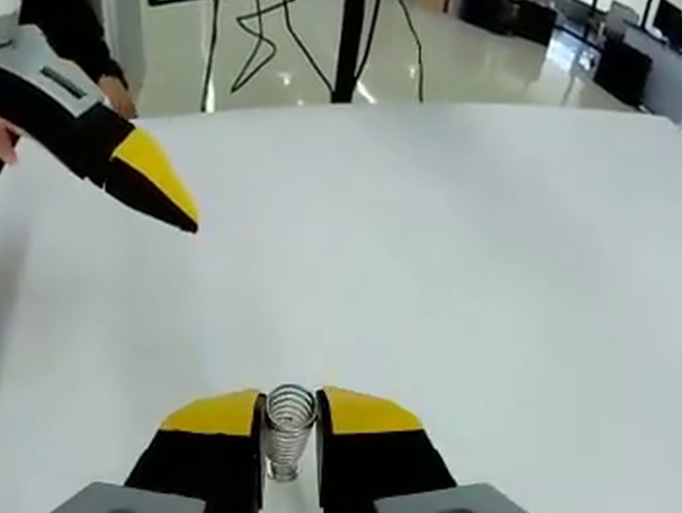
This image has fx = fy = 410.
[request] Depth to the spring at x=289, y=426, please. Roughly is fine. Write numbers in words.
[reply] twelve centimetres
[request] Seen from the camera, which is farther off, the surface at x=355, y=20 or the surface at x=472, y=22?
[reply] the surface at x=472, y=22
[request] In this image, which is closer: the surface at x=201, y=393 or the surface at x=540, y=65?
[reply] the surface at x=201, y=393
